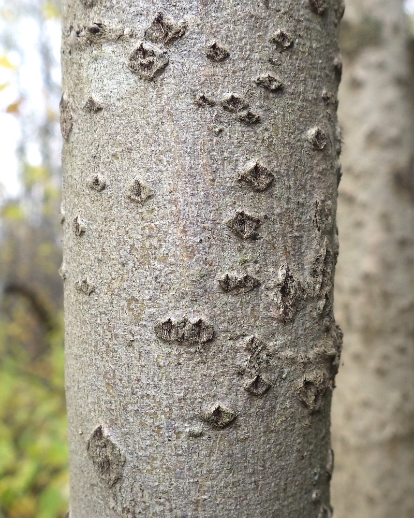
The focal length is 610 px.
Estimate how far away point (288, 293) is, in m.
0.30
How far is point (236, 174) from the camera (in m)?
0.29
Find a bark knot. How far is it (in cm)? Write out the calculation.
Pixel: (185, 331)
Edge pixels: (154, 329), (213, 332)
Size in the image = √((213 − 154)² + (332 − 329)²) = 59 px
True size ≈ 2.8 cm
Distance from the camera = focal length × true size ÷ size in the image = 610 × 2.8 ÷ 59 = 28.9 cm
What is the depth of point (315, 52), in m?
0.31
